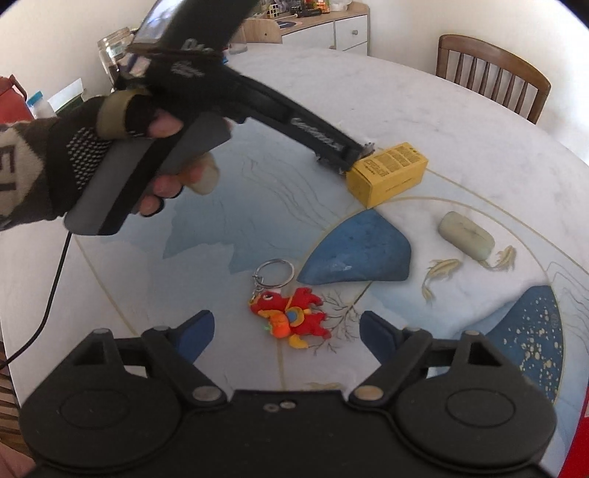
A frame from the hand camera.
the yellow box at 390,173 z-depth - 21.0 centimetres
distance from the yellow box at 390,173 to the point at 95,304 - 28.9 centimetres
the point at 342,344 depth (from camera) - 17.3 centimetres
